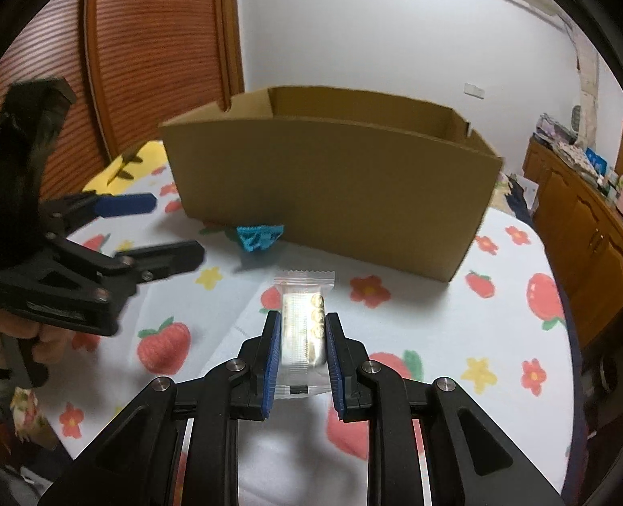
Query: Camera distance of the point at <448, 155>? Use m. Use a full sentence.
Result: Relative to the camera, the point at <448, 155> sits at a depth of 0.129 m.
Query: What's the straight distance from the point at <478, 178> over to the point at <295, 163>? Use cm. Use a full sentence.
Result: The real-world distance between the point at <478, 178> and the point at <295, 163> is approximately 13.0 cm.
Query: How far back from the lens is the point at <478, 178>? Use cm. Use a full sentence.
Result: The point at <478, 178> has a depth from the camera of 13.0 cm.
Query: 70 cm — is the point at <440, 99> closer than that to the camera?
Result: no
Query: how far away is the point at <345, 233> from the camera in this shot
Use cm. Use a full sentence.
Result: Seen from the camera, the point at <345, 233> lies at a depth of 20.6 cm.
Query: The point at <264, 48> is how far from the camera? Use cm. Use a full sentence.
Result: The z-distance from the camera to the point at <264, 48> is 154.7 cm.
